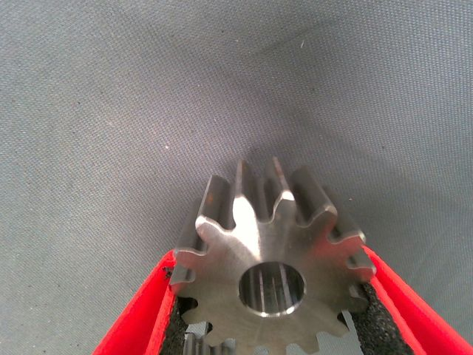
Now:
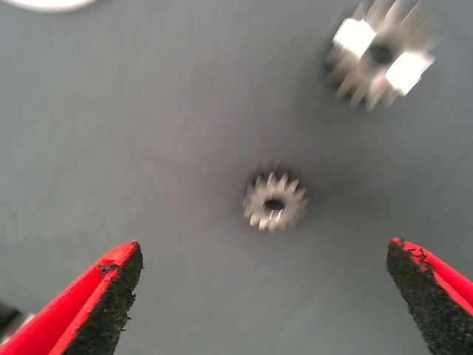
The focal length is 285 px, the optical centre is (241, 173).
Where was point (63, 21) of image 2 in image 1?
out of view
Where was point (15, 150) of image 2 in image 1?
out of view
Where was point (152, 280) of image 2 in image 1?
out of view
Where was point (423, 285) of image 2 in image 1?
on the gripper
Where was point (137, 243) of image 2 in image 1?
on the gripper
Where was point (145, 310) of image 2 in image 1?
out of view
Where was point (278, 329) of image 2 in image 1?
out of view
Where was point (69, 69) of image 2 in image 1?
out of view
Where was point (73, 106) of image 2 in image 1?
out of view
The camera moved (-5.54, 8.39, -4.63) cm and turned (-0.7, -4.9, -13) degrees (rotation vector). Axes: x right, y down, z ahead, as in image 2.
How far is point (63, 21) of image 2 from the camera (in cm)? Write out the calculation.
Match in image 1: out of view, so can't triangulate
Depth by eye ~ 16.6 cm
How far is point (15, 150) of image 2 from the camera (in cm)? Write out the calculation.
Match in image 1: out of view, so can't triangulate
Depth by eye ~ 21.0 cm
